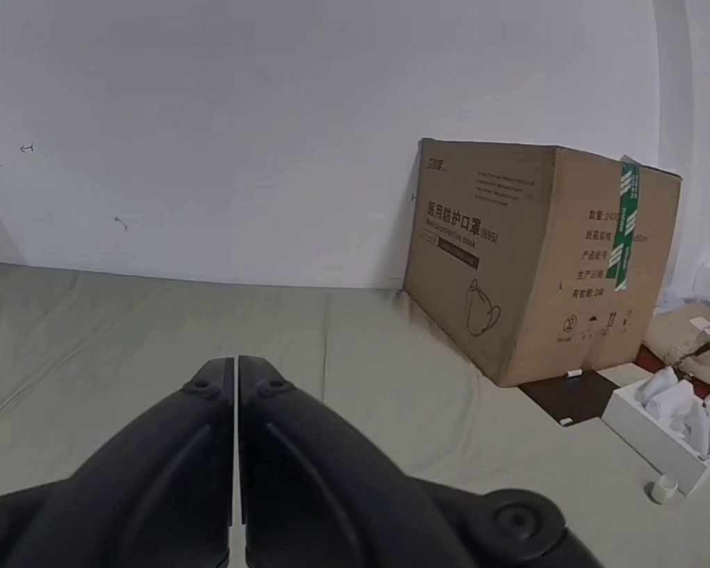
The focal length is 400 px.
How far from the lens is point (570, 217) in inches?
28.82

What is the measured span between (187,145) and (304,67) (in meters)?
0.421

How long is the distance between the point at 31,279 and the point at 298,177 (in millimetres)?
862

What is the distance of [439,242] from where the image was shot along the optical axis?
1135mm

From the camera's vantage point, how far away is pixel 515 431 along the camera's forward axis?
683mm

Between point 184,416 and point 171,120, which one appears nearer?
point 184,416

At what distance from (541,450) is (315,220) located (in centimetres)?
87.6

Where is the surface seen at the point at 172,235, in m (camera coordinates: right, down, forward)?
(-0.540, -0.135, 1.083)

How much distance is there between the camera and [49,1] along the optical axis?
2.306ft

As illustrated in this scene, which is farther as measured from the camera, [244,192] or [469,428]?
[244,192]

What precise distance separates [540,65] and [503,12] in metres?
0.227

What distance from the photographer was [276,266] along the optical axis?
1213 millimetres

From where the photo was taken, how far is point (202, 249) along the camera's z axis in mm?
1125

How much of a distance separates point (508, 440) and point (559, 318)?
11.64 inches

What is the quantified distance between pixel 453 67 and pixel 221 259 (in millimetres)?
964

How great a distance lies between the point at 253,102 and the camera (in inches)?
40.14

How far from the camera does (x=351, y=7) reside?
100.0 centimetres

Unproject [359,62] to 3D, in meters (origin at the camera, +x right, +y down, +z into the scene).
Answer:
(0.046, -0.651, 1.068)

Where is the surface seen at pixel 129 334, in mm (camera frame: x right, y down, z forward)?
(-476, 129, 765)

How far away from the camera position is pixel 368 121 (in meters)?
1.139

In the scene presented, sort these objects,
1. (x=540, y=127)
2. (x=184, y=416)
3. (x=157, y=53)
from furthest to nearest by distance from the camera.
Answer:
(x=540, y=127), (x=157, y=53), (x=184, y=416)

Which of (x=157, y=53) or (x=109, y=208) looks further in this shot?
(x=109, y=208)

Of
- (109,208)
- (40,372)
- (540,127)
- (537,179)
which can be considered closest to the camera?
(40,372)
